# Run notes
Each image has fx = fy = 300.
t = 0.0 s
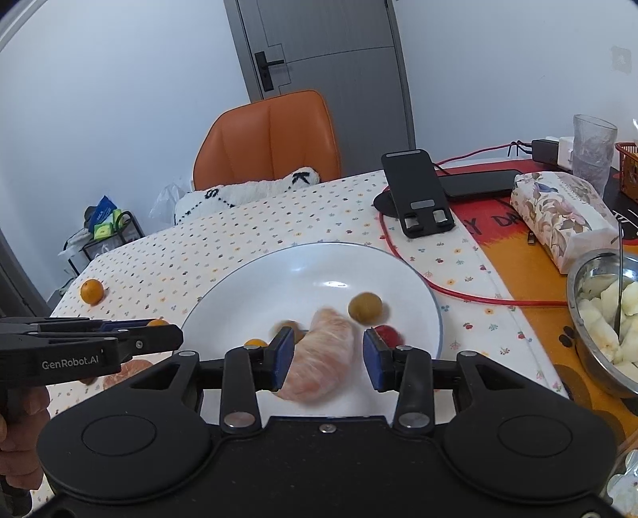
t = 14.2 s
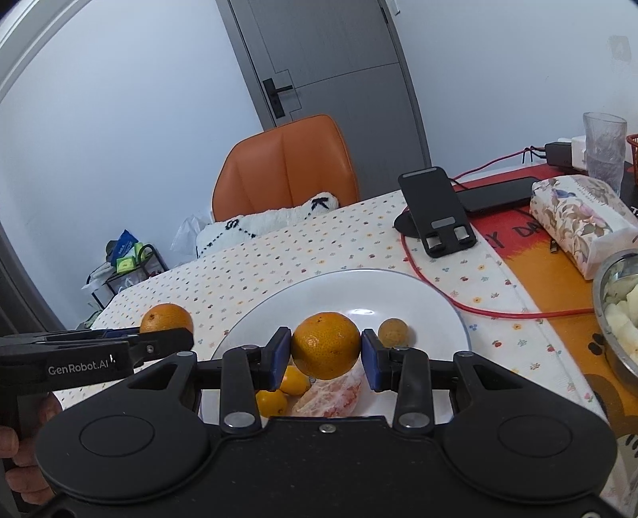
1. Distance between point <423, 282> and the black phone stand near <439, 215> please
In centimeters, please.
They're about 13 cm apart.
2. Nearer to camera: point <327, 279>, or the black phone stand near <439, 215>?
Point <327, 279> is closer to the camera.
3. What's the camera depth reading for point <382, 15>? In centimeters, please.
121 cm or so.
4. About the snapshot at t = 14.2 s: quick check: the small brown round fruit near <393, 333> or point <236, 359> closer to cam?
Point <236, 359> is in front.
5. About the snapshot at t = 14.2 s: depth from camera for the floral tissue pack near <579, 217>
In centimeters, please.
Depth: 21 cm.
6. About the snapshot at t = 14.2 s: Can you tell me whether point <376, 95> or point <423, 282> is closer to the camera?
That would be point <423, 282>.
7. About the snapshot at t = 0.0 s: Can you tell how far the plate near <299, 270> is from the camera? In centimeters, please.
28 cm, roughly.
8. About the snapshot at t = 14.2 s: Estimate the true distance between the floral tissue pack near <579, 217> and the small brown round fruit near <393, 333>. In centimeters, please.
It's about 22 cm.
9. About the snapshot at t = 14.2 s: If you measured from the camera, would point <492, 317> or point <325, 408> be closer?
Point <325, 408> is in front.
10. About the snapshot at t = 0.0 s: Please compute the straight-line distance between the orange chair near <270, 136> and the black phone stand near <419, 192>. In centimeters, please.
Best guess: 58 cm.
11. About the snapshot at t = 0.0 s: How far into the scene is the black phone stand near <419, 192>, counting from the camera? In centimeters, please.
The depth is 34 cm.
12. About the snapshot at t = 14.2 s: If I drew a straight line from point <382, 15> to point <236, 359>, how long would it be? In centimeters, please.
About 184 cm.
